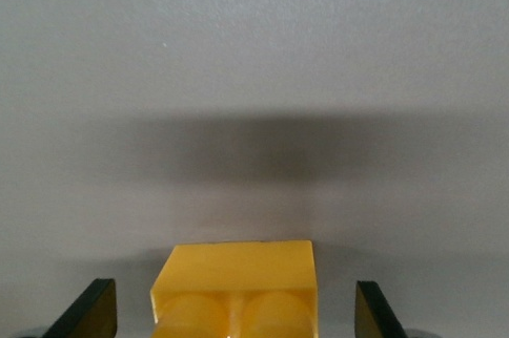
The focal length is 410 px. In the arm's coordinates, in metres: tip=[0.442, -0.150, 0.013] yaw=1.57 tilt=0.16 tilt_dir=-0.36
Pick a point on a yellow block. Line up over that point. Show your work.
Yellow block: at (235, 314)
Going straight down, the gripper lands at: (237, 289)
Gap right in the picture ≈ 0.001 m
Gap up in the picture ≈ 0.001 m
Picture right, in the arm's axes = (cos(yaw), sin(yaw)) = (cos(1.57), sin(1.57)) = (0.001, 1.000)
Picture up, in the arm's axes = (-sin(yaw), cos(yaw)) = (-1.000, 0.001)
Move = gap right · picture right + gap up · picture up = 0.001 · (0.001, 1.000) + 0.001 · (-1.000, 0.001) = (-0.001, 0.001) m
Target = tip + move = (0.442, -0.150) + (-0.001, 0.001) = (0.441, -0.149) m
Length of the move = √((-0.001)² + 0.001²) = 0.001 m
Already lined up (within 0.02 m)? 0.001 < 0.02, so yes
